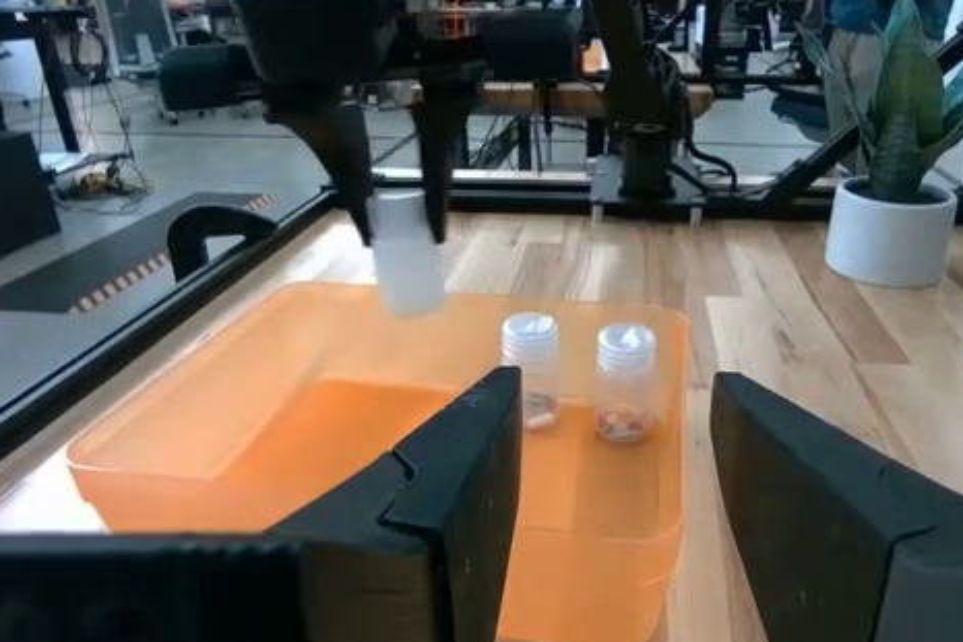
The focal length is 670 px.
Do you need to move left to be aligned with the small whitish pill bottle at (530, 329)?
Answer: Yes
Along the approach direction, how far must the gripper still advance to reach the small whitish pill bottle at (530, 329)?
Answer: Approximately 254 millimeters
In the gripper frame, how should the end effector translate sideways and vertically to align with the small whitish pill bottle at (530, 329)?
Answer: Left 31 millimeters, then down 95 millimeters
